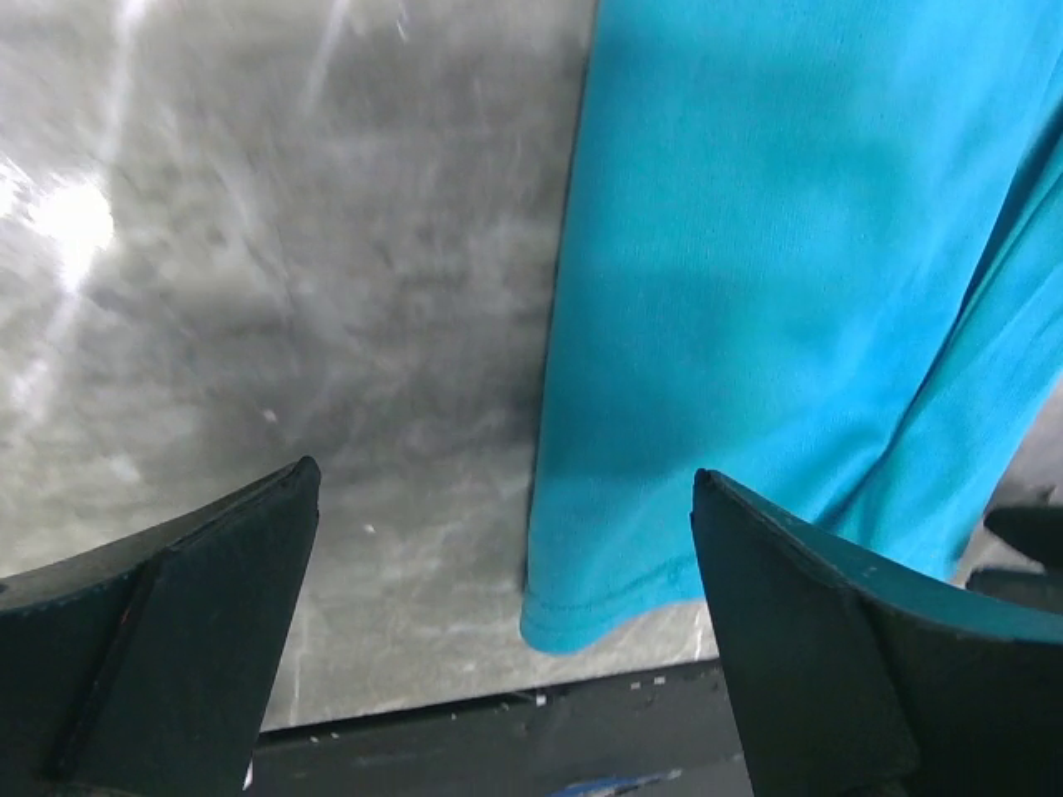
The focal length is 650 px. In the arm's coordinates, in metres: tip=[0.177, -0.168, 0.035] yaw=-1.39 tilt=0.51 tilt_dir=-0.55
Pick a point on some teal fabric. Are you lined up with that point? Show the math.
Teal fabric: at (809, 274)
Spot straight below the gripper: (471, 422)
Error right in the picture ≈ 0.089 m
Error up in the picture ≈ 0.036 m
Picture right, in the arm's axes = (cos(yaw), sin(yaw)) = (cos(-1.39), sin(-1.39)) = (0.180, -0.984)
Picture up, in the arm's axes = (-sin(yaw), cos(yaw)) = (0.984, 0.180)
Move = error right × picture right + error up × picture up = 0.089 × (0.180, -0.984) + 0.036 × (0.984, 0.180) = (0.051, -0.081) m
New position = tip + move = (0.177, -0.168) + (0.051, -0.081) = (0.228, -0.249) m
Distance to move = √(0.051² + (-0.081)²) = 0.096 m
Lined up (within 0.02 m)? 0.096 ≥ 0.02, so no
